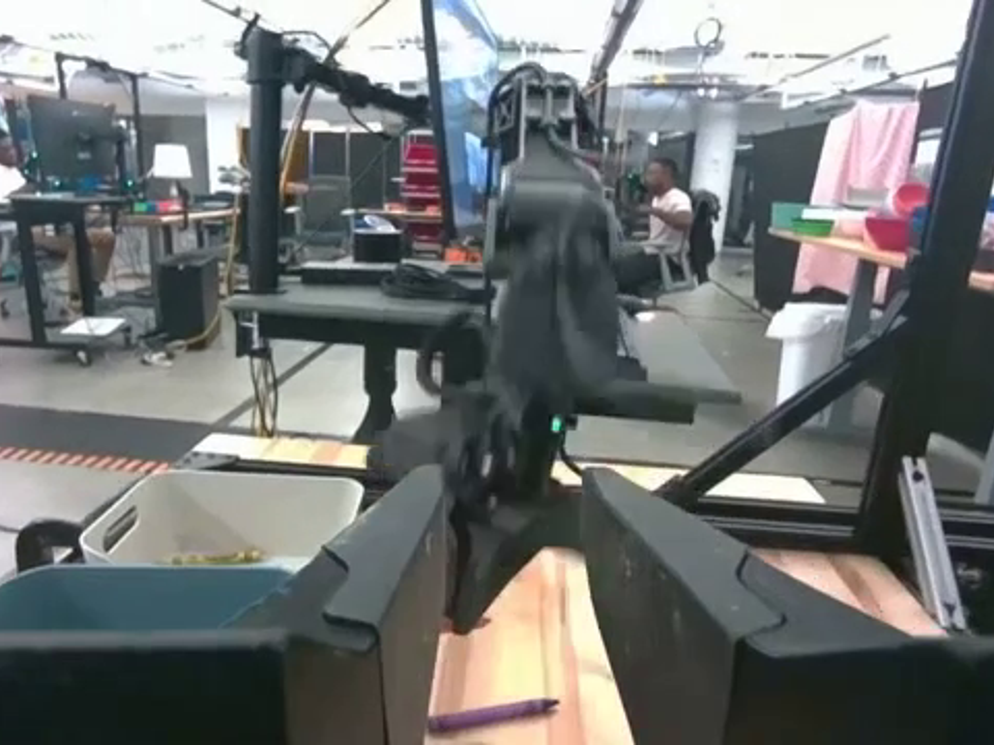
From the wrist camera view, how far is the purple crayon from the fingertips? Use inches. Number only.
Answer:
15.6
